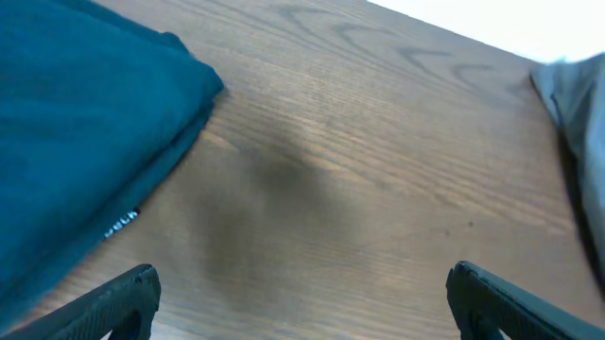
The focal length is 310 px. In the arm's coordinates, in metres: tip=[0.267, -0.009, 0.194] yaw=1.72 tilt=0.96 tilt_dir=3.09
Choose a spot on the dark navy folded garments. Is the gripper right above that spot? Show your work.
Dark navy folded garments: at (77, 123)
Where the gripper would land: (239, 311)
Offset right in the picture ≈ -0.126 m
Offset up in the picture ≈ 0.103 m
Picture right, in the arm's axes = (cos(yaw), sin(yaw)) = (cos(1.72), sin(1.72)) = (-0.149, 0.989)
Picture up, in the arm's axes = (-sin(yaw), cos(yaw)) = (-0.989, -0.149)
Move = offset right × picture right + offset up × picture up = -0.126 × (-0.149, 0.989) + 0.103 × (-0.989, -0.149) = (-0.083, -0.140) m
New position = tip + move = (0.267, -0.009) + (-0.083, -0.140) = (0.184, -0.149) m
Distance to move = √((-0.083)² + (-0.140)²) = 0.163 m
Lined up (within 0.02 m)? 0.163 ≥ 0.02, so no
